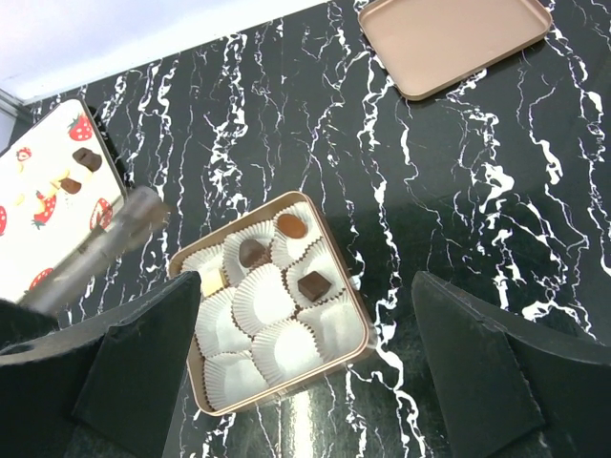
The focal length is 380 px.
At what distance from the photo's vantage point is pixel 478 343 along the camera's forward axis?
92 mm

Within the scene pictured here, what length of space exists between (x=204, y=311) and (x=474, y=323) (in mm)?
373

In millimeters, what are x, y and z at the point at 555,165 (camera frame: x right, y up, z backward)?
(253, 70, -381)

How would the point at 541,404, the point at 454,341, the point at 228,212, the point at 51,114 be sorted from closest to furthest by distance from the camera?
the point at 541,404
the point at 454,341
the point at 228,212
the point at 51,114

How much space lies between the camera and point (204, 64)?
0.619 m

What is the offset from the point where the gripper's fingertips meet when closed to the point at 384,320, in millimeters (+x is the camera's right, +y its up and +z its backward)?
(79, -70, -236)

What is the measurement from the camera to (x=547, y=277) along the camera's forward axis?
1.144 feet

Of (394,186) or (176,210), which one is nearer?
(394,186)

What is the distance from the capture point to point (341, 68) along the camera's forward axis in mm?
519

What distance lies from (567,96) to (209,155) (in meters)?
0.450

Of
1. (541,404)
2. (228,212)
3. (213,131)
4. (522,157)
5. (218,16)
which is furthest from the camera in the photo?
(218,16)

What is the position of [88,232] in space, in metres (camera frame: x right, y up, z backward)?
(-0.338, 0.001, -0.567)

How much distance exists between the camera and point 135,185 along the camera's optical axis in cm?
57.3

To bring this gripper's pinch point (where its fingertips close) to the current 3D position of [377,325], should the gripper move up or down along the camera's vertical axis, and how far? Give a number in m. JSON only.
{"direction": "down", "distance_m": 0.076}

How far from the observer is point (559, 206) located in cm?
36.6

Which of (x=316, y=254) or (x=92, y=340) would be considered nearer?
(x=92, y=340)

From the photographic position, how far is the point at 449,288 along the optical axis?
119 mm

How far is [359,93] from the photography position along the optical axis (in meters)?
0.494

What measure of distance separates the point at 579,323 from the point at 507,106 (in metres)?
0.242

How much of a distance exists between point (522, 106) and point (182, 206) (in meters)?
0.444

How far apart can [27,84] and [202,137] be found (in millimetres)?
486

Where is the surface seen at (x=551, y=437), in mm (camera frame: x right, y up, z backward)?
(44, -37, -67)

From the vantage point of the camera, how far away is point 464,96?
44.1 centimetres

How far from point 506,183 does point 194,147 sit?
42.3cm

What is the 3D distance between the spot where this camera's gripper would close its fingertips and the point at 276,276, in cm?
26.6

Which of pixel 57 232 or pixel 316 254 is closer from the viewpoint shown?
pixel 316 254

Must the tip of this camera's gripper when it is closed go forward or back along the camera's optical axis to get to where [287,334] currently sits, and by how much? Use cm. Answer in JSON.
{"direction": "forward", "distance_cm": 23.6}
